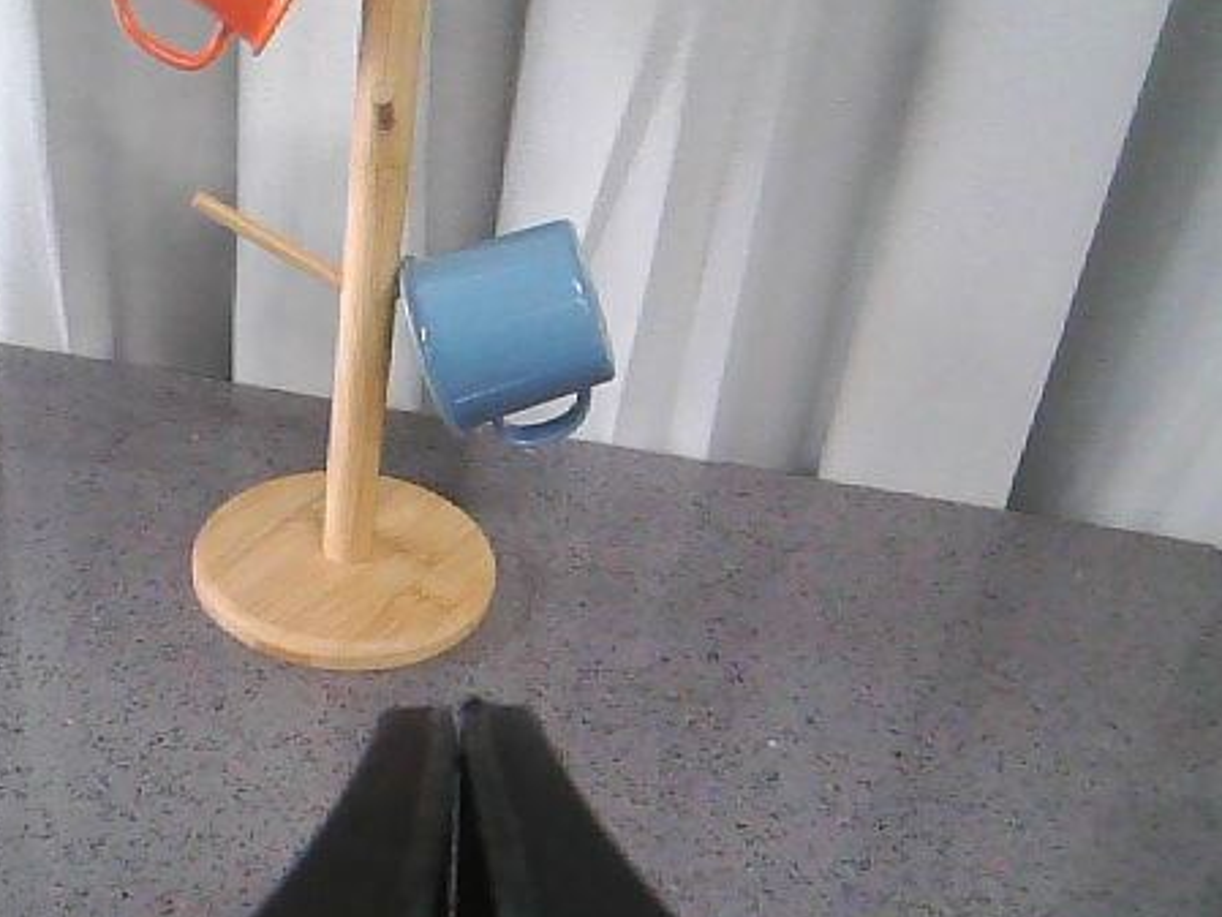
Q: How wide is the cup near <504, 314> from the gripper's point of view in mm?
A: 68
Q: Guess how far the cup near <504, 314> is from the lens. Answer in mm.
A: 491
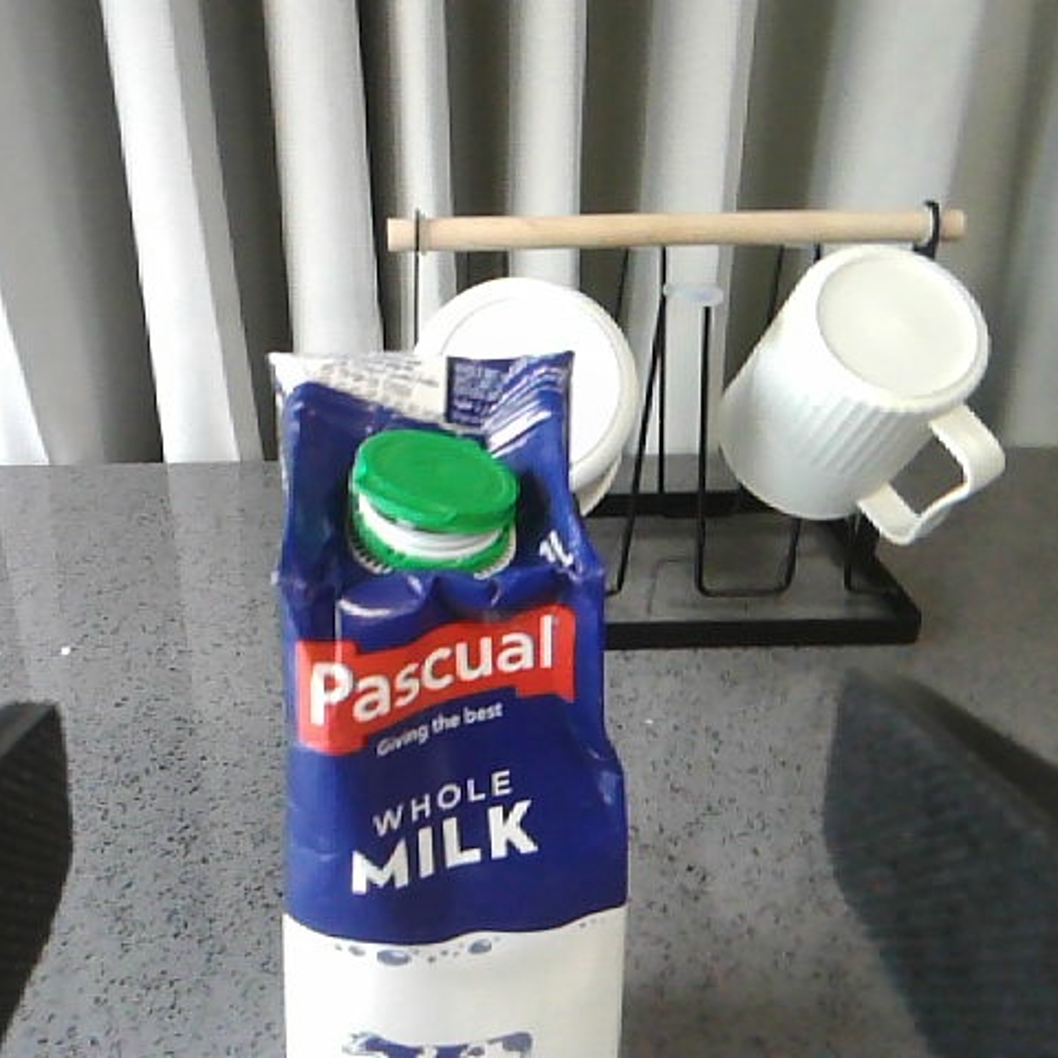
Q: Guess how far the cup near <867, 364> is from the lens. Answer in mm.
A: 407
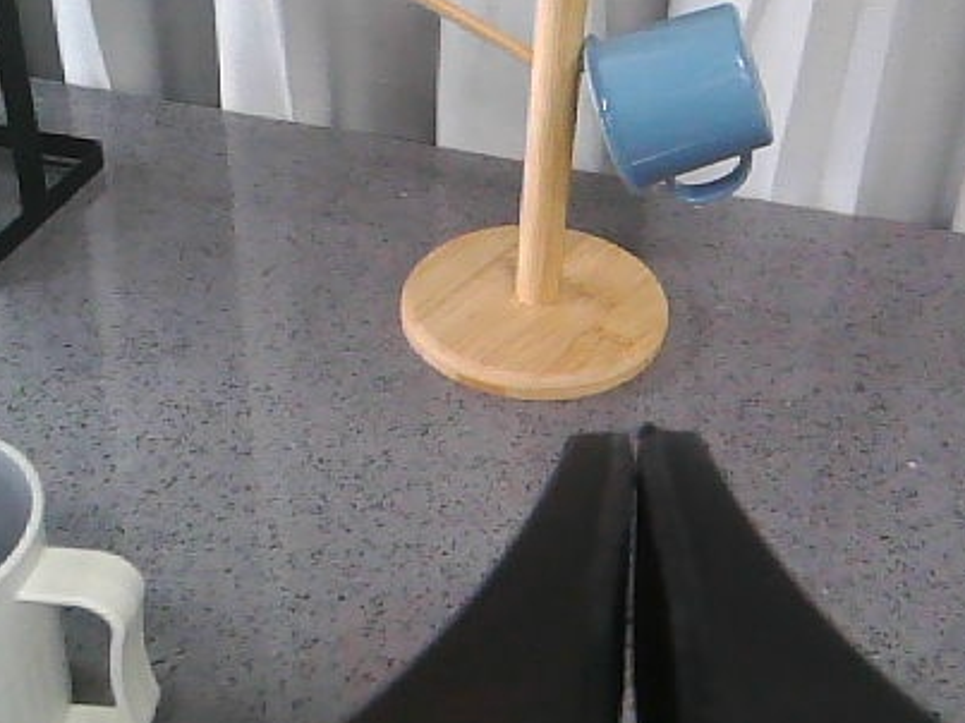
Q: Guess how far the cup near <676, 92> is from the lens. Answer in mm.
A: 491
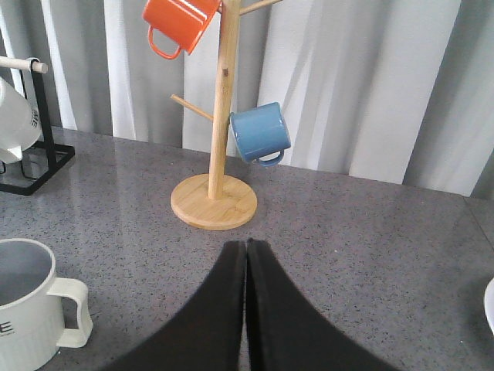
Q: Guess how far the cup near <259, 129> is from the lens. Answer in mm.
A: 491
